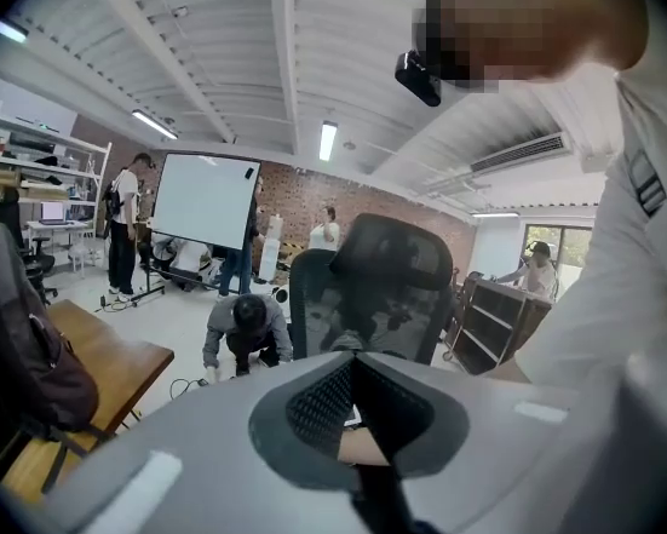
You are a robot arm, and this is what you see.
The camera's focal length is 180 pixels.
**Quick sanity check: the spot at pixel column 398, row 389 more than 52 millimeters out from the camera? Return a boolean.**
True

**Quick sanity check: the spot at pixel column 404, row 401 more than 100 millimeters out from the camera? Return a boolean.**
False

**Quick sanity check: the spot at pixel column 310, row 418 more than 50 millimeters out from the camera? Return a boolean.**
True

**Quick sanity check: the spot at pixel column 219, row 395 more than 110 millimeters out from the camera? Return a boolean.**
False

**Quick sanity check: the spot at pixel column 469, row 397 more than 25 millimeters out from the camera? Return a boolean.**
True

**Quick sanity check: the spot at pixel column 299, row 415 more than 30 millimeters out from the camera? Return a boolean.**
True

